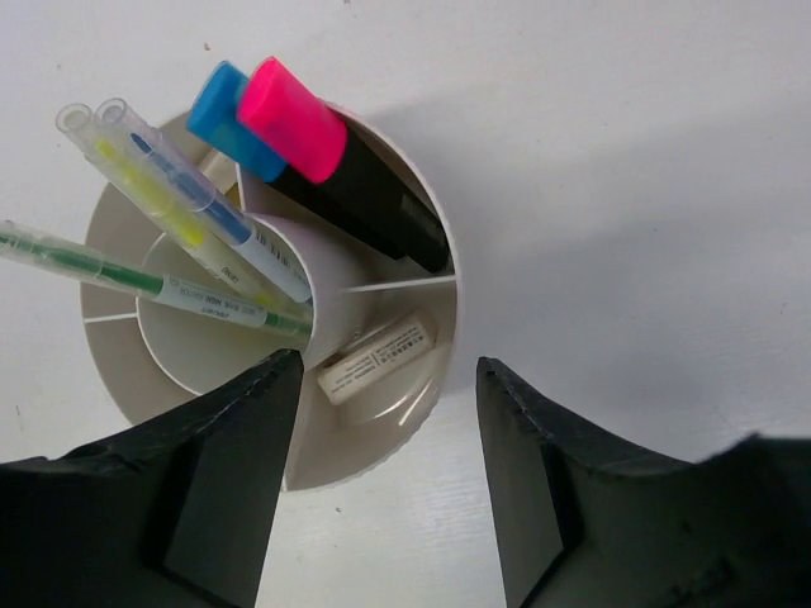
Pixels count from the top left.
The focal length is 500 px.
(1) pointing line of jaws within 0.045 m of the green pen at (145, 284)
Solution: no
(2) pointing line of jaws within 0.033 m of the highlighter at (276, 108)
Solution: no
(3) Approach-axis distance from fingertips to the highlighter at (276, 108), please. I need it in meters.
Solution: 0.059 m.
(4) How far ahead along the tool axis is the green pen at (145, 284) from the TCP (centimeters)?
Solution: Roughly 1.7 cm.
